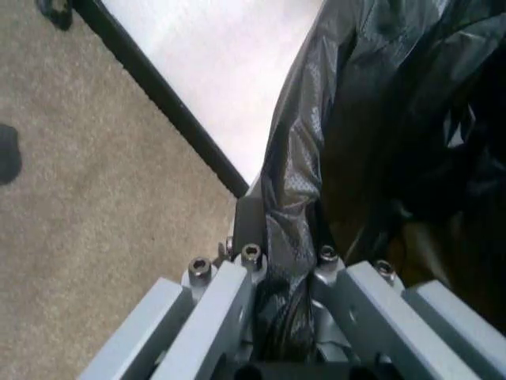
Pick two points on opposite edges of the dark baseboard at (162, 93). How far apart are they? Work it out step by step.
Physical size ≈ 4.2 cm
Edge pixels: (154, 101), (170, 87)
Apparent size = √((170 − 154)² + (101 − 87)²) = 21 px
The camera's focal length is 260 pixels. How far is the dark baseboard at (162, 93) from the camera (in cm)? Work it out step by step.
Distance = focal length × physical size ÷ apparent size = 260 × 4.2 ÷ 21 = 52.0 cm
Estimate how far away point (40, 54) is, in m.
0.36
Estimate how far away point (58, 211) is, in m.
0.35
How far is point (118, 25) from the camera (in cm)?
41.9
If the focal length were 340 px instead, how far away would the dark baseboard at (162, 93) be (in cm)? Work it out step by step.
Distance = focal length × physical size ÷ apparent size = 340 × 4.2 ÷ 21 = 68.0 cm
